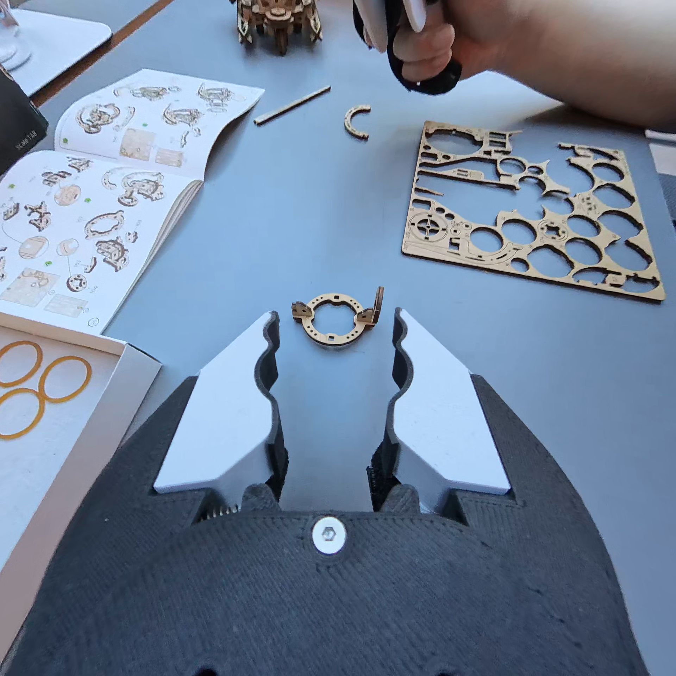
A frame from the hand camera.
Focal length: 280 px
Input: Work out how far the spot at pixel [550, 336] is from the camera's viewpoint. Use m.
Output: About 0.183m.
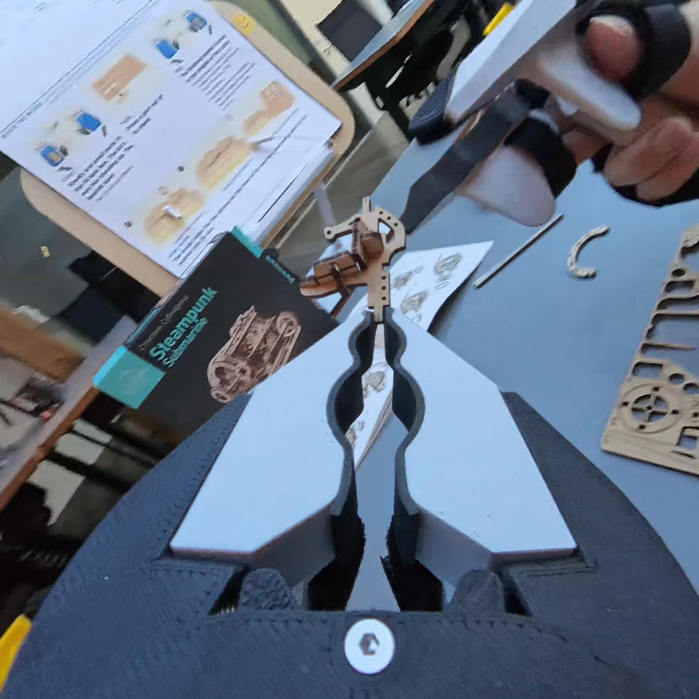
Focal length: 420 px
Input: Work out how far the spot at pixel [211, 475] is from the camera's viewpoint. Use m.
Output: About 0.079m.
